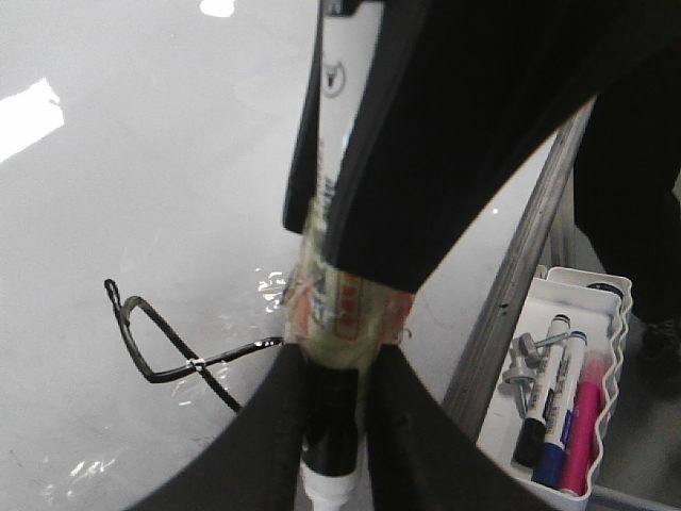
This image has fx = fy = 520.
Q: Estimate depth: the point at (55, 367). [inches] Number only.
A: 6.5
Q: Of the point at (271, 291) and the point at (497, 319), which sits deeper in the scene?
A: point at (497, 319)
Q: I'd like to know the distance between the point at (298, 278) and the point at (244, 254). [inches] Number only.
A: 4.4
Q: In the actual world, the point at (55, 367) is how far from the point at (497, 319) (inches)? Number only.
A: 8.0
